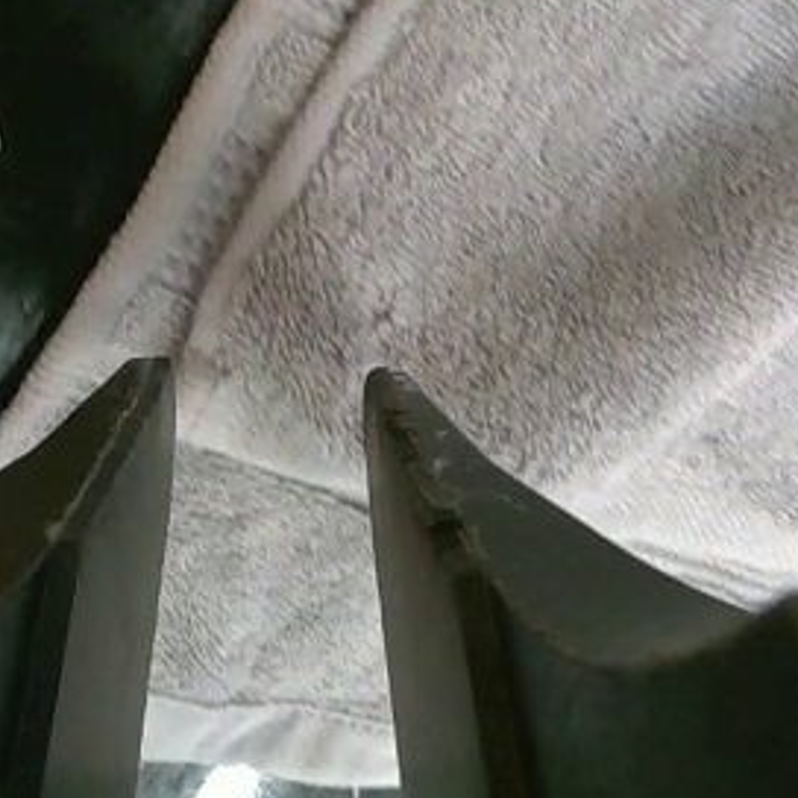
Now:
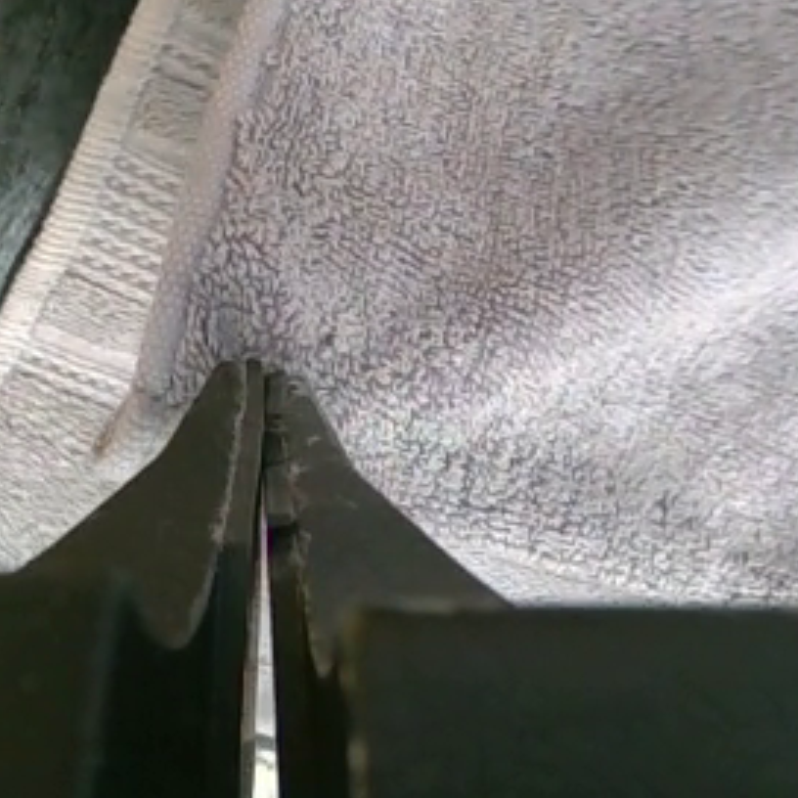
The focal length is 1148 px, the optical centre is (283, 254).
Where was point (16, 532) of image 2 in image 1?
out of view
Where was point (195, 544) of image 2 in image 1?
on the gripper
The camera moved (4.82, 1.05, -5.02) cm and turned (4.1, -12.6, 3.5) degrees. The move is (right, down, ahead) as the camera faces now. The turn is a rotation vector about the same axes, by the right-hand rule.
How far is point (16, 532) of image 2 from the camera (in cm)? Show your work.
In image 1: out of view, so can't triangulate
Estimated depth ≈ 21.5 cm
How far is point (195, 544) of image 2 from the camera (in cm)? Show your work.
In image 1: it moves with the camera, so can't triangulate
Estimated depth ≈ 8.6 cm
